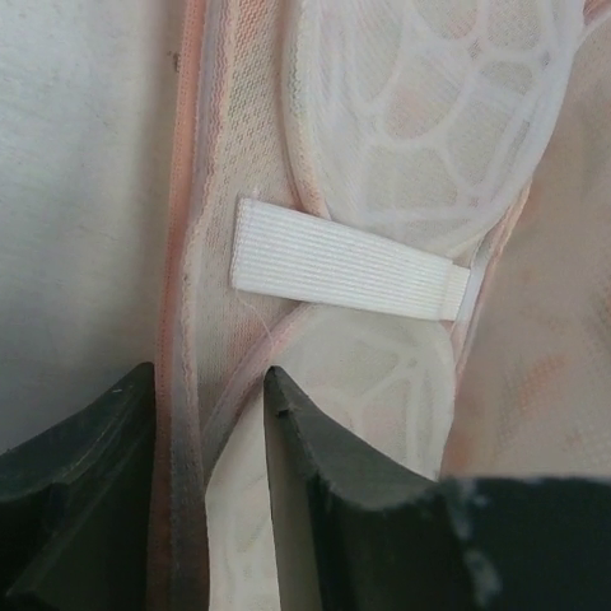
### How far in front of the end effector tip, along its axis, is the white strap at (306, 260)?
About 2.7 centimetres, forward only.

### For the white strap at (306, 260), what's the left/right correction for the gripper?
Roughly 2.6 centimetres right.

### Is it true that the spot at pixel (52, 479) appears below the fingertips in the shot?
Yes.

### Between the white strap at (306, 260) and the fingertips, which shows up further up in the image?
The white strap at (306, 260) is further up in the image.

